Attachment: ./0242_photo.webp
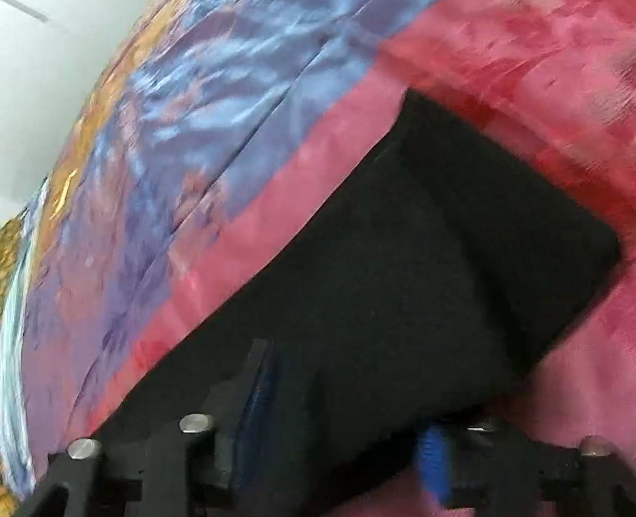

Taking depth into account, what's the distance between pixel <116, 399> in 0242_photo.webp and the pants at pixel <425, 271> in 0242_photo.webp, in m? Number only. 0.309
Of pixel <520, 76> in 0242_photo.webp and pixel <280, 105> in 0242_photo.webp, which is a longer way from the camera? pixel <280, 105> in 0242_photo.webp
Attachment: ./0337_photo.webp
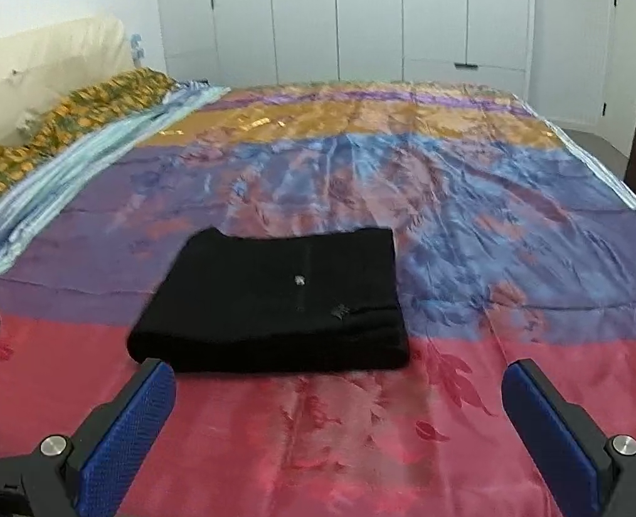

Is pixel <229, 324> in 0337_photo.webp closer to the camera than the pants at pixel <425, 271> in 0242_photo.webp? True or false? false
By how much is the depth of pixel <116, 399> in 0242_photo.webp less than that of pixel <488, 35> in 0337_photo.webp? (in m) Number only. 1.533
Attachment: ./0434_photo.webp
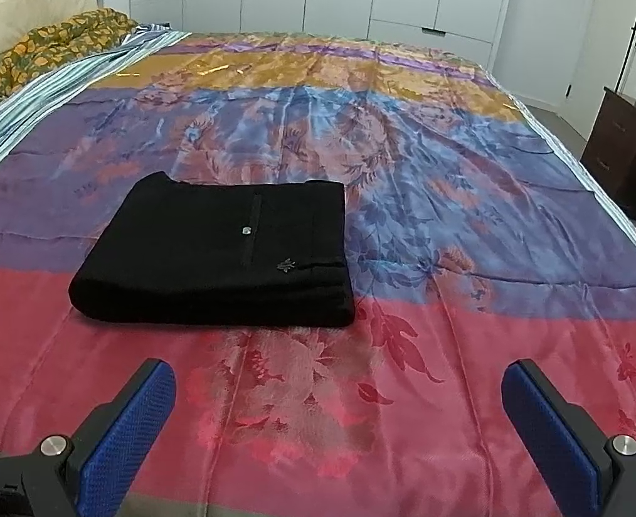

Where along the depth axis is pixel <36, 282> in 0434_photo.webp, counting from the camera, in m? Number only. 0.396
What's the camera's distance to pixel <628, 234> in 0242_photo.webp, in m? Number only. 0.092
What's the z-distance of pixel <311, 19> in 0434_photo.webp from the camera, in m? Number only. 1.966
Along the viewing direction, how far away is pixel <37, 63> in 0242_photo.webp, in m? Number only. 1.531
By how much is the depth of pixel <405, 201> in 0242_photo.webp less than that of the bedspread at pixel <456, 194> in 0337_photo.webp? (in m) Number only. 0.502
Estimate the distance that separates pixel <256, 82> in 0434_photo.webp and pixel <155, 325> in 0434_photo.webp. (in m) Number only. 0.777
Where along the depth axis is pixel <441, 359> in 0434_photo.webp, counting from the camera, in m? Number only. 0.354
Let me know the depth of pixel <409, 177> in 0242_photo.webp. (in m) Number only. 0.151
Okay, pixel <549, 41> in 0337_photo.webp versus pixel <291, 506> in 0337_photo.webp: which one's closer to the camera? pixel <291, 506> in 0337_photo.webp
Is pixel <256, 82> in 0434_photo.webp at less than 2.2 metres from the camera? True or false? true
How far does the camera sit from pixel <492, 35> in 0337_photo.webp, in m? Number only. 1.835
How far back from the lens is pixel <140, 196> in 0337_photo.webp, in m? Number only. 0.766
